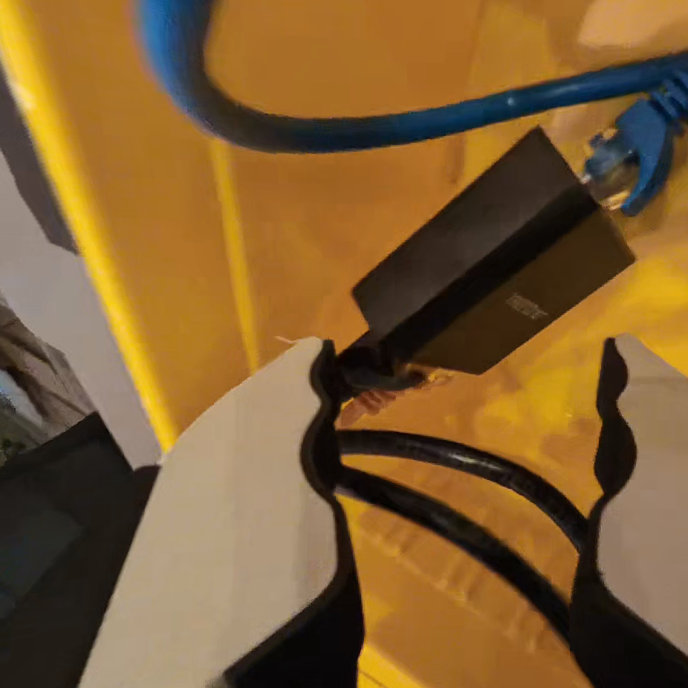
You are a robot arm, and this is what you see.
Question: How long would a straight line from the point at x=533, y=142 to the point at x=187, y=364 be?
(A) 0.246 metres
(B) 0.087 metres
(C) 0.174 metres
(D) 0.124 metres
Answer: (B) 0.087 metres

Question: How long would a straight line from the point at x=677, y=313 to the point at x=336, y=340 be?
(A) 0.096 metres
(B) 0.187 metres
(C) 0.365 metres
Answer: (A) 0.096 metres

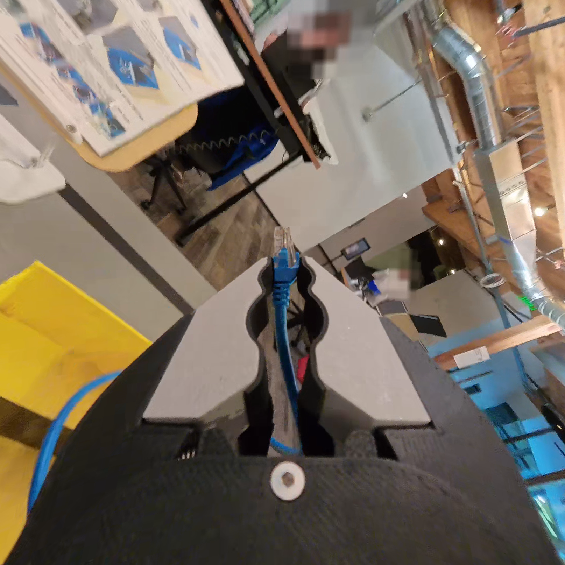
Question: How long would a straight line from the point at x=232, y=100 to the point at x=45, y=158 be?
(A) 1.833 metres
(B) 1.251 metres
Answer: (A) 1.833 metres

Question: How long would a straight line from the point at x=12, y=445 to the point at x=427, y=1 be?
(A) 8.948 metres
(B) 19.575 metres
(C) 42.824 metres
(D) 4.090 metres
Answer: (D) 4.090 metres

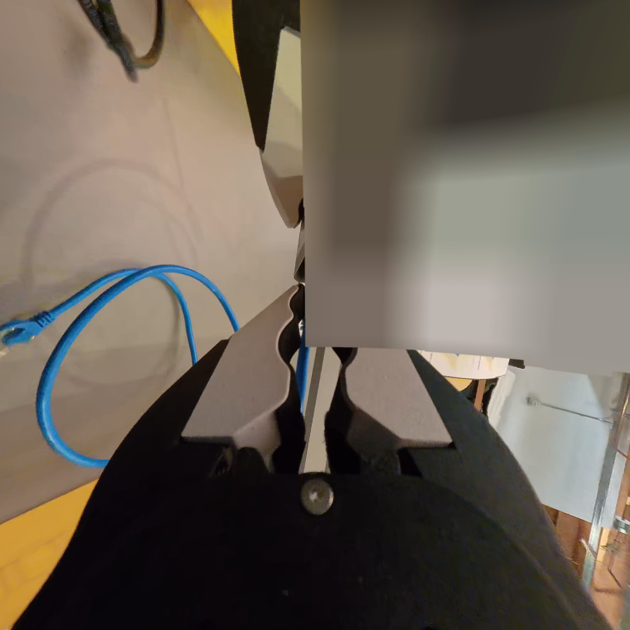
Question: How long would a straight line from the point at x=522, y=418 to the point at x=591, y=436 be?
(A) 0.734 metres
(B) 0.446 metres
Answer: (A) 0.734 metres

Question: How long would a straight line from the point at x=158, y=81 to the point at x=409, y=379 be?
(A) 0.107 metres
(B) 0.189 metres
(C) 0.333 metres
(D) 0.061 metres
Answer: (C) 0.333 metres

